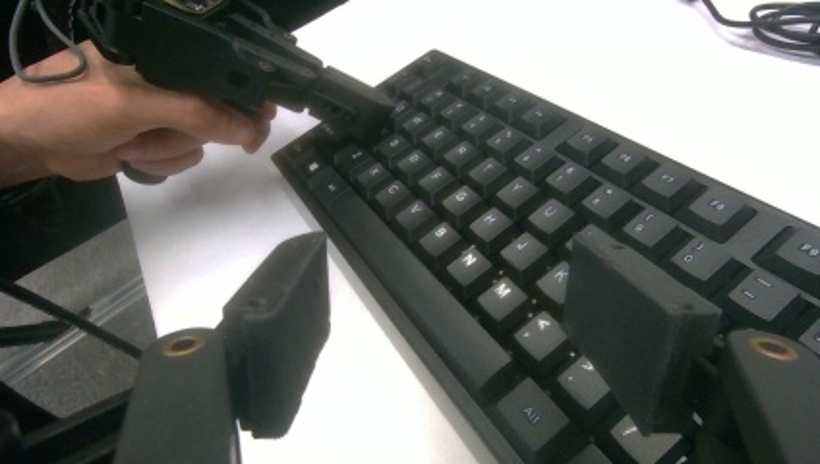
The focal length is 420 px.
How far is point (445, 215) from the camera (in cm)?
18.2
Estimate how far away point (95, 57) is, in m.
0.20
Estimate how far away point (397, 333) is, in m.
0.17
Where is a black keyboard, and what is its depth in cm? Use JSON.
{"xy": [451, 205], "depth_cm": 17.9}
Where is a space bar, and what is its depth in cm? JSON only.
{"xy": [474, 356], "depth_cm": 13.8}
